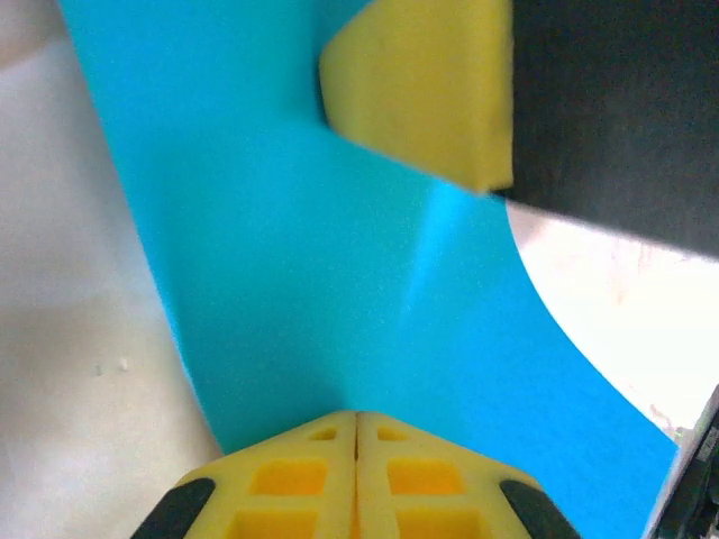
* **Distance (the surface at <133, 191>, the paper at pixel <316, 258>):** 0.032 m
* **distance camera to the surface at <320, 448>:** 0.074 m
* **the paper at pixel <316, 258> depth:** 0.080 m
* **depth to the surface at <220, 90>:** 0.064 m
* **distance from camera to the surface at <169, 413>:** 0.070 m
